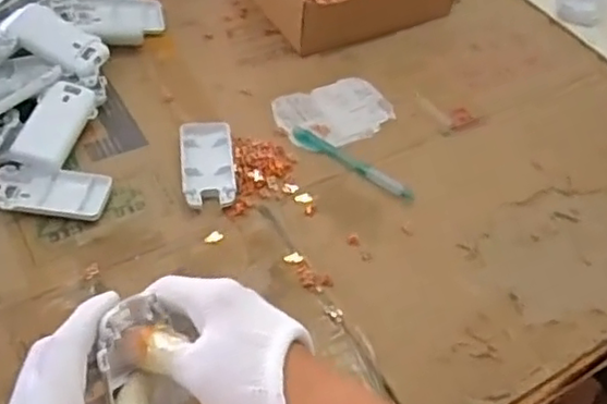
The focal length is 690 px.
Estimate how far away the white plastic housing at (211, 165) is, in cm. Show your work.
Edges: (194, 122), (200, 208)
Real span: about 7.8 cm
Span in the image = sqrt((200 - 194)^2 + (208 - 122)^2) = 86 px
Depth = focal length * real span / span in the image = 690 * 7.8 / 86 = 62.6 cm
